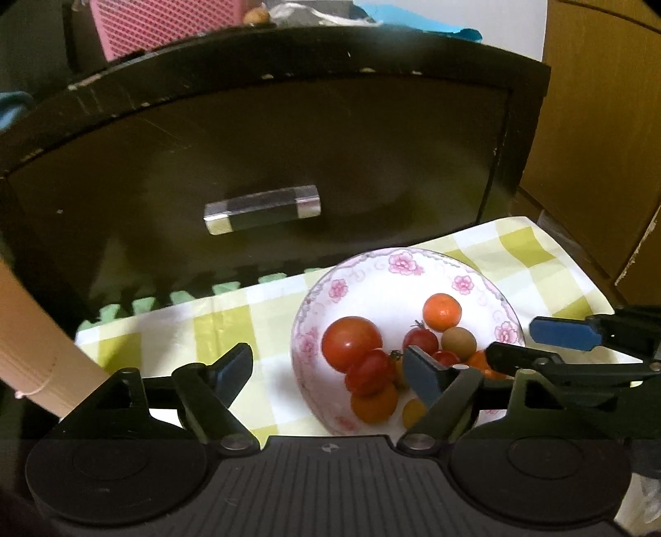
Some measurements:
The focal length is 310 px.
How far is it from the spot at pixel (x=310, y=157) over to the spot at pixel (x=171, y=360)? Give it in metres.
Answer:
0.206
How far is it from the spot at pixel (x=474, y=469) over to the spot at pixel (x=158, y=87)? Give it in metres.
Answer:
0.239
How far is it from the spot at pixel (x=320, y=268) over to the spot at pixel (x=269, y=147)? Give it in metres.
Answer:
0.137
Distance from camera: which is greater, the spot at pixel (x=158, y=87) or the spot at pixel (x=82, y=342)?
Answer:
spot at pixel (x=82, y=342)
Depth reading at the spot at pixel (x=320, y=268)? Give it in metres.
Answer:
0.309
